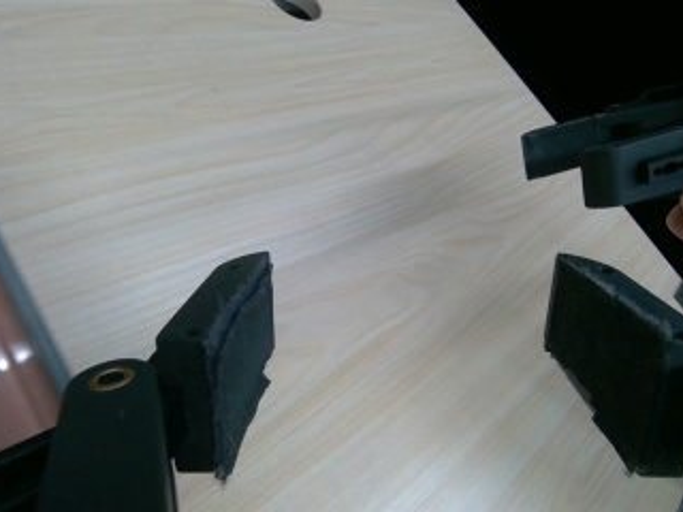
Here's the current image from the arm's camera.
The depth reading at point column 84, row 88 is 0.288 m.
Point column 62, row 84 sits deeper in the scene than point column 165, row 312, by 0.040 m.
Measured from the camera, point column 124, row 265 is 0.247 m away.
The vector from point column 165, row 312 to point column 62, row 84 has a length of 0.156 m.
